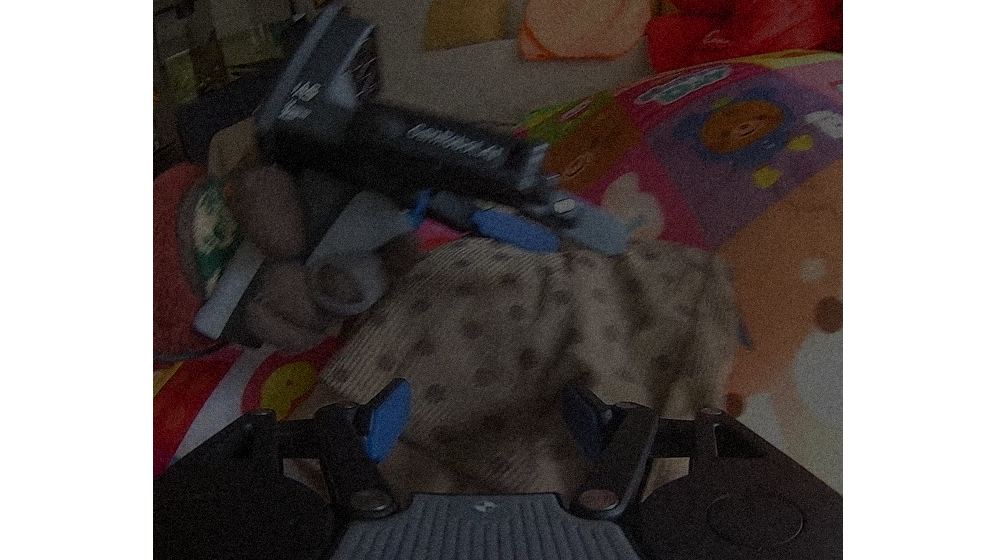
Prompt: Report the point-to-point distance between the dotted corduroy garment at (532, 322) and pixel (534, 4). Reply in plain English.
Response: 1069 mm

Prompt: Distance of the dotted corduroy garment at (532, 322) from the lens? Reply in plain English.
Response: Roughly 184 mm.

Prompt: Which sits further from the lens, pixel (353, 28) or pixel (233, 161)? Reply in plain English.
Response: Pixel (233, 161) is farther.

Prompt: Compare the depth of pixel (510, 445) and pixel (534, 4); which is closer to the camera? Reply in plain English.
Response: Looks like pixel (510, 445).

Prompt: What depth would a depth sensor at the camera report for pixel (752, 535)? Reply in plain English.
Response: 38 mm or so.

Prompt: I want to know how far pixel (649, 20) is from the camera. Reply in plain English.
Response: Maybe 734 mm.

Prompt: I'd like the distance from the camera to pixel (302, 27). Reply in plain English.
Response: That's 1883 mm.

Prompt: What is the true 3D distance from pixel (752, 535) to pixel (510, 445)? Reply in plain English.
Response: 124 mm

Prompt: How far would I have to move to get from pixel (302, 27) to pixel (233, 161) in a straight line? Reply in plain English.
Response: My estimate is 1094 mm.

